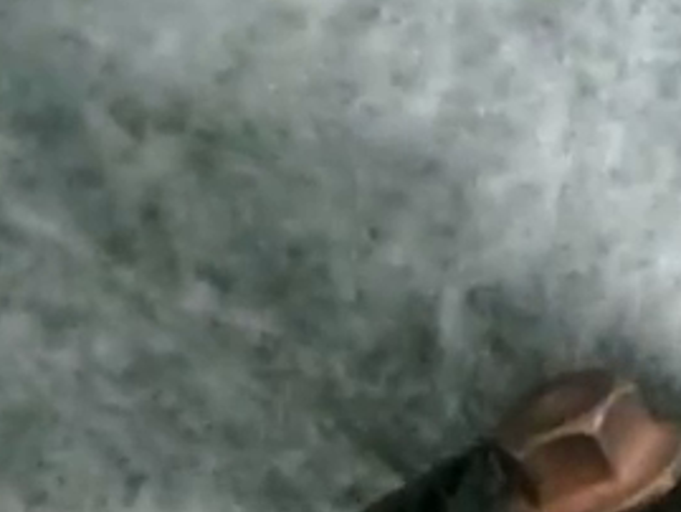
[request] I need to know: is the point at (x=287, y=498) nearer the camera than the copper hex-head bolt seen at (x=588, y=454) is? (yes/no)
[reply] No
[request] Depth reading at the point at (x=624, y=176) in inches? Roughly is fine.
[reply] 5 inches
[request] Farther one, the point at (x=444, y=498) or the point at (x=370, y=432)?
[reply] The point at (x=370, y=432)
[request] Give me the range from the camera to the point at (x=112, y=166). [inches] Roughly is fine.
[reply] 5 inches
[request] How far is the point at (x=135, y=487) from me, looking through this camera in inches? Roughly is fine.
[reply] 6 inches
